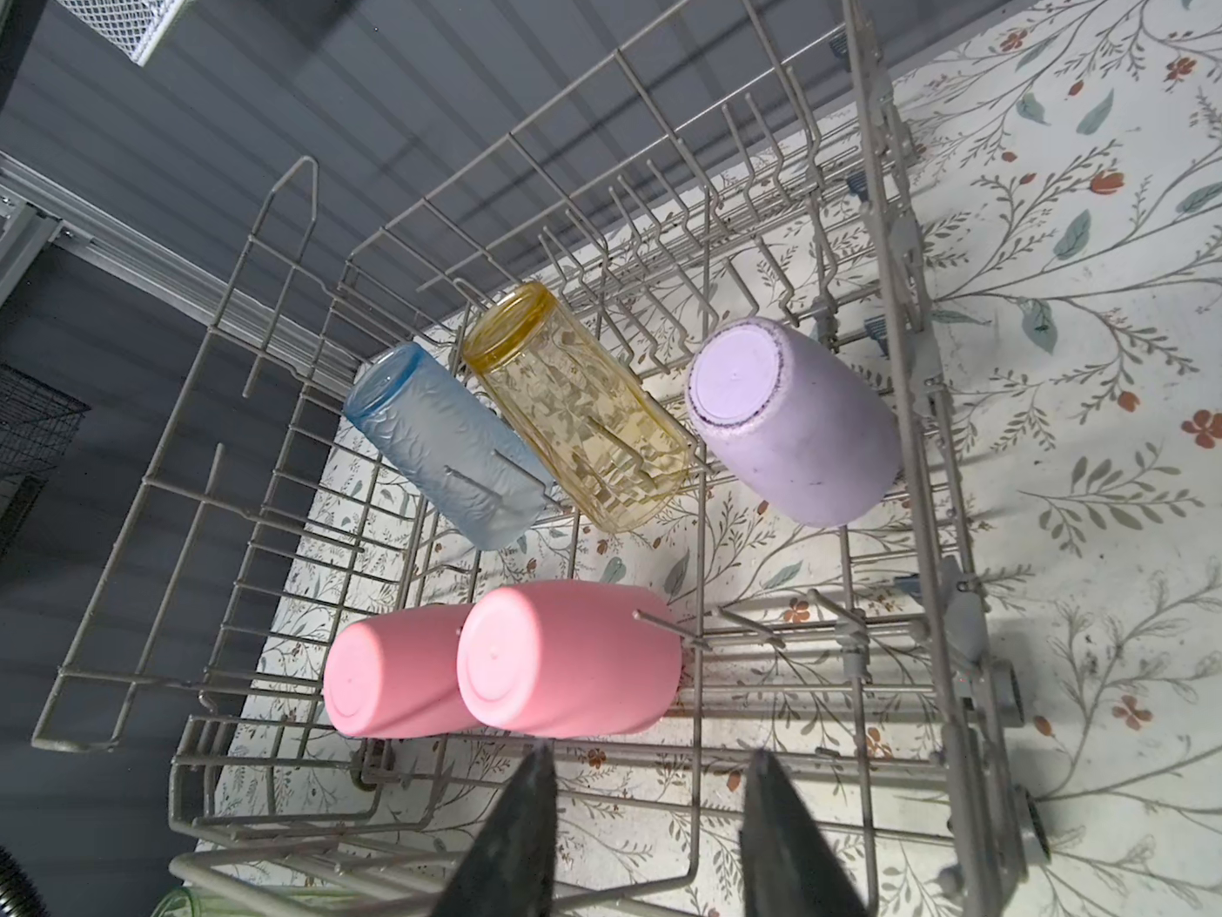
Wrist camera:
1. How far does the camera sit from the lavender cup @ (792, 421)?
23.7 cm or so.
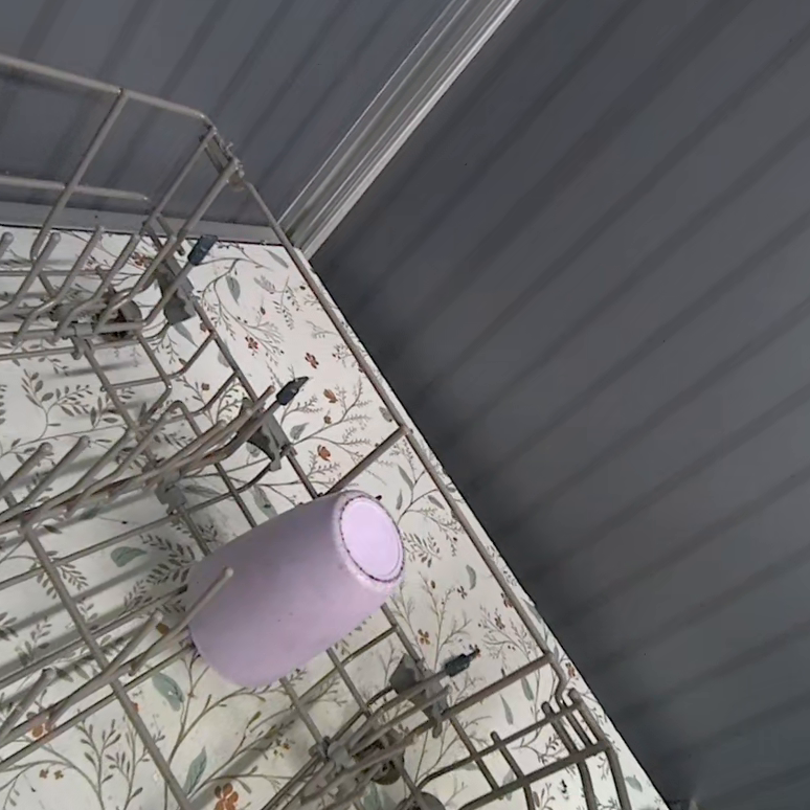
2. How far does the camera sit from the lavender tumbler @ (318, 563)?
33.9 cm or so.
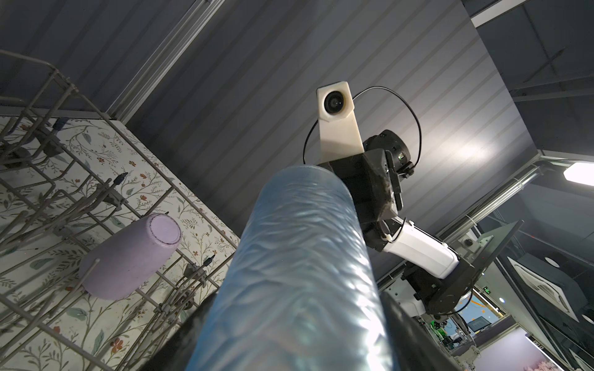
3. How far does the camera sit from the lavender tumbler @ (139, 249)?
25.8 cm or so.
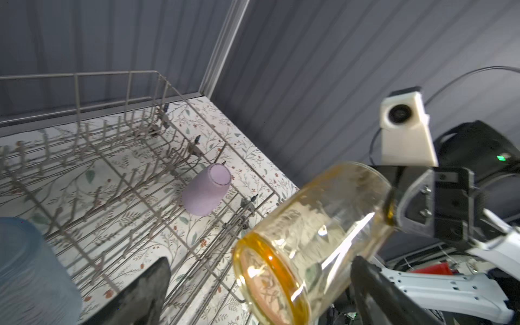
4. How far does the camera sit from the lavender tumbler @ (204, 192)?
34.7 cm or so.
